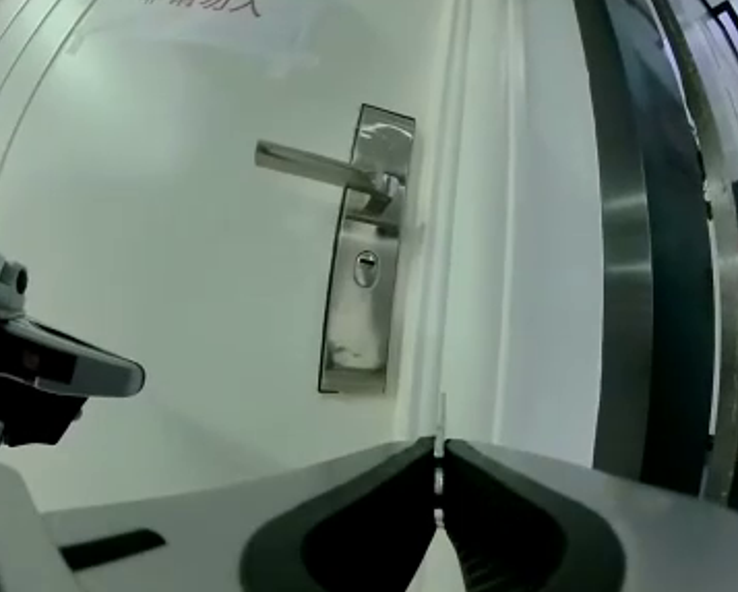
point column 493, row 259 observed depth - 317 millimetres
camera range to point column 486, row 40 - 349 millimetres
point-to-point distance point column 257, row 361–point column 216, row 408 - 63 millimetres
